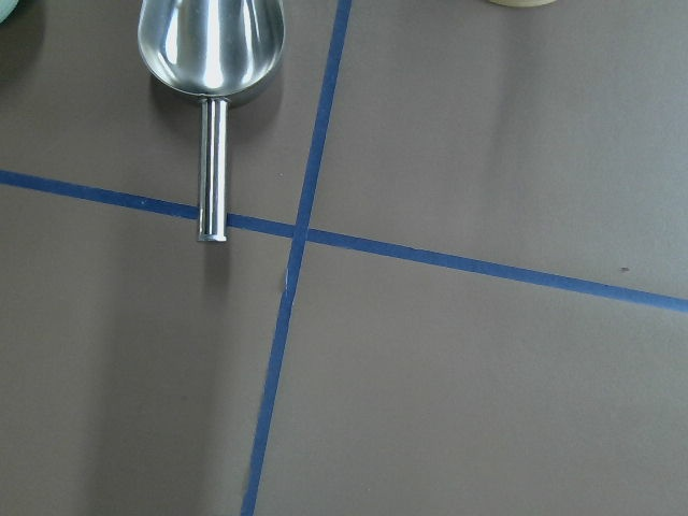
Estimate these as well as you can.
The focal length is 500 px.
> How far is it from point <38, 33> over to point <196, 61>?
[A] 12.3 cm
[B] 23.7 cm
[A] 12.3 cm
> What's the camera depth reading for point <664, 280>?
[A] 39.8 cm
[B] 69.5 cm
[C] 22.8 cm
[A] 39.8 cm
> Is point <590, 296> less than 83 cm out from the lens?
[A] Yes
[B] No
[A] Yes
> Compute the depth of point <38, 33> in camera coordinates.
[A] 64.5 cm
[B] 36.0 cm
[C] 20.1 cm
[B] 36.0 cm
